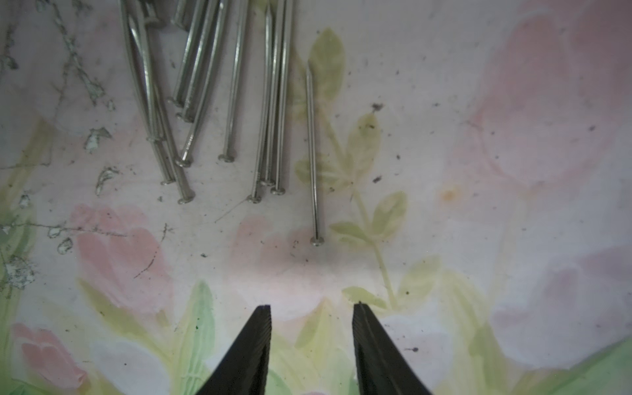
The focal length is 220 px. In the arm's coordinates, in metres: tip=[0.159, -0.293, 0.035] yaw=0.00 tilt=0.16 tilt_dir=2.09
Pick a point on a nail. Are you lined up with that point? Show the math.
Nail: at (317, 240)
Spot straight below the gripper: (315, 274)
Gap right in the picture ≈ 0.001 m
Gap up in the picture ≈ 0.020 m
Picture right, in the arm's axes = (cos(yaw), sin(yaw)) = (cos(0.00), sin(0.00)) = (1.000, 0.000)
Picture up, in the arm's axes = (-sin(yaw), cos(yaw)) = (0.000, 1.000)
Move = gap right * picture right + gap up * picture up = 0.001 * (1.000, 0.000) + 0.020 * (0.000, 1.000) = (0.001, 0.020) m
New position = tip + move = (0.159, -0.293) + (0.001, 0.020) = (0.160, -0.273) m
Length of the move = sqrt(0.001^2 + 0.020^2) = 0.02002 m
Lined up (within 0.02 m)? 0.02002 >= 0.02, so no
